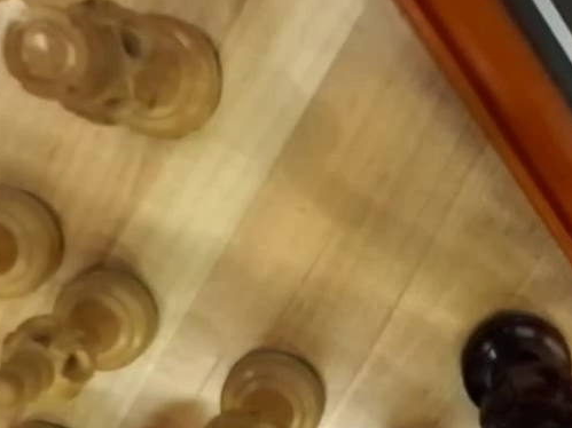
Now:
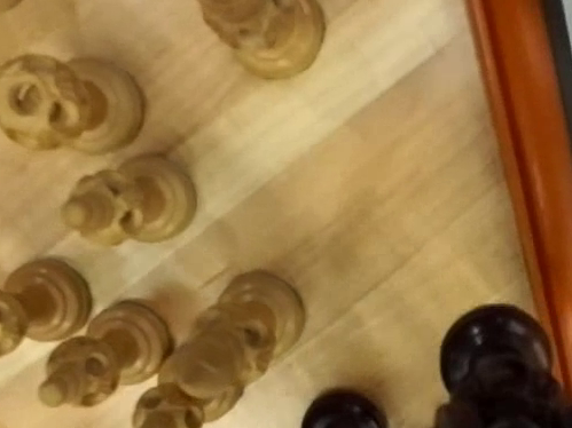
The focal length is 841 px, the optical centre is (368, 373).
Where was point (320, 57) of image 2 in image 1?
[226, 89]
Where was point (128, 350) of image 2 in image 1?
out of view
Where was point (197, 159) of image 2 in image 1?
[138, 255]
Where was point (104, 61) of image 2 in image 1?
out of view
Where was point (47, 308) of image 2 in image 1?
out of view
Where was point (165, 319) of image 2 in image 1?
out of view
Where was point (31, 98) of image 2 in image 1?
out of view
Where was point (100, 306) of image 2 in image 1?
out of view
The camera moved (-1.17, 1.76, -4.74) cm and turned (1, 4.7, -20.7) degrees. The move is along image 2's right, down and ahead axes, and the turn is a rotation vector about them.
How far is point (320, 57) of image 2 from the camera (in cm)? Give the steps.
Match in image 1: (226, 89)
Lens distortion: small
With the camera's turn undone = (226, 89) rotated by (-1, -4.7, 20.7) degrees = (265, 57)
Shift in x = 265 − 320 = -55 px
Pixels from centre = 265 − 368 = -103 px
Depth = (focal length × move right − pixels from centre × move ahead) / shift = (841 × (-1.17) − (-103) × (-4.74)) / (-55) = (-983.97 − 488.22) / (-55) = -1472.19 / (-55) = 26.8 cm
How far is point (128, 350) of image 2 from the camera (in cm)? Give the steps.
Match in image 1: out of view, so can't triangulate
Depth ≈ 27.9 cm
